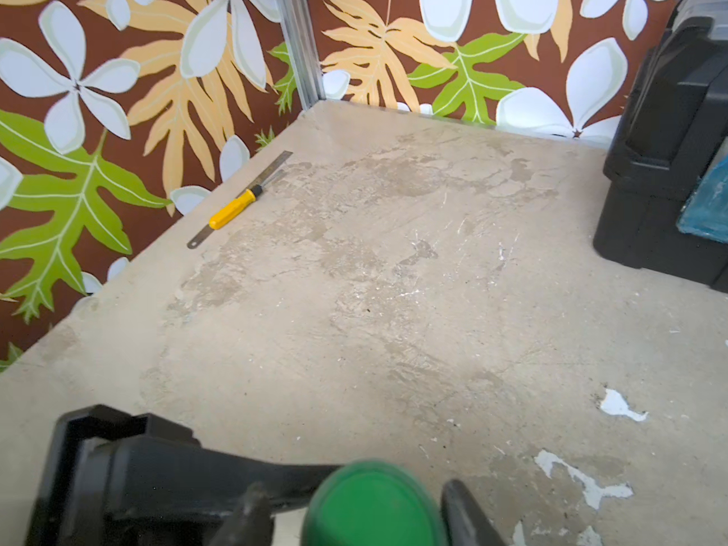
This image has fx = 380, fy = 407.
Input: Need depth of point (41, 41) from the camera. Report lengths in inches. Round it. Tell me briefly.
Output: Maybe 16 inches.
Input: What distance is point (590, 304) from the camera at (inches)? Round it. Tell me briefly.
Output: Close to 14 inches.
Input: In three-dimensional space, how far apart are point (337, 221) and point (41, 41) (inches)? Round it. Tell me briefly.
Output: About 15 inches.
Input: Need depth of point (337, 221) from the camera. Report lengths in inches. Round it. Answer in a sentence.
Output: That's 19 inches.
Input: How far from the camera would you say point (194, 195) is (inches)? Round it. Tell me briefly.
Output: 24 inches or so.
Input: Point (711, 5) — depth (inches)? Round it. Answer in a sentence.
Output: Point (711, 5) sits about 12 inches away.
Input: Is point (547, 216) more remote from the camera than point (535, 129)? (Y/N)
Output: N.
